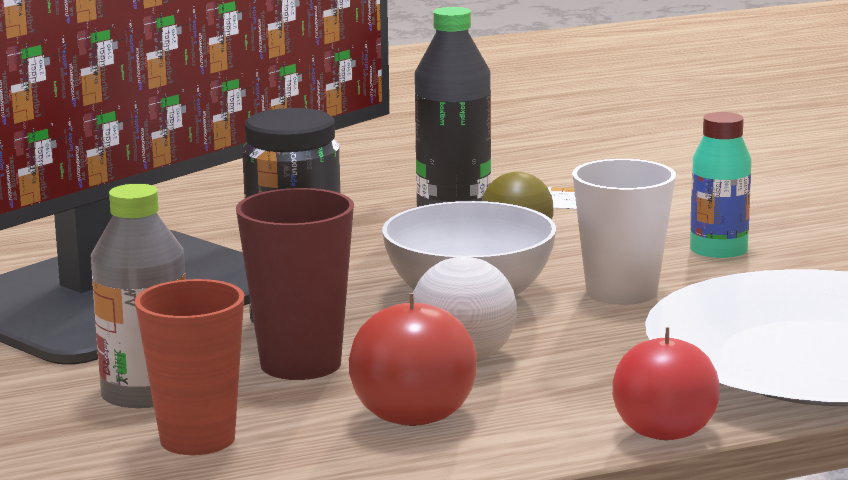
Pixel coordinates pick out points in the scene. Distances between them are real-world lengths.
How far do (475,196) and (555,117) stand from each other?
0.306 m

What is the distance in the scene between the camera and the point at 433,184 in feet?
5.298

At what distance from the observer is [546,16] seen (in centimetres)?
541.0

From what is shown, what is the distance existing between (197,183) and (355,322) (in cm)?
36.2

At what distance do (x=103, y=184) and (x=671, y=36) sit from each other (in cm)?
94.7

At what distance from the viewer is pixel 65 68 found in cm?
137.5

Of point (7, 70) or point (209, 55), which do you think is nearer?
point (7, 70)

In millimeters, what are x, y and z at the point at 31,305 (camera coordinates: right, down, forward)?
(-278, 46, 1419)

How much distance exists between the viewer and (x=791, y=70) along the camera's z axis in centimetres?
205.7

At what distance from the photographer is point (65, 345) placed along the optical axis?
134.7cm

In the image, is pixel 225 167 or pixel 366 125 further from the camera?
pixel 366 125

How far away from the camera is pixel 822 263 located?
1.507 m

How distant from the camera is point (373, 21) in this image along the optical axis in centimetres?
159.2

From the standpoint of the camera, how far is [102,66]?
1.399 meters

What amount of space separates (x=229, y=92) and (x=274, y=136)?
173 mm

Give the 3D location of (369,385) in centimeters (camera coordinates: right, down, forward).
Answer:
(-3.3, 8.8, 121.1)

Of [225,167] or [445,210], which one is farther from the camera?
[225,167]
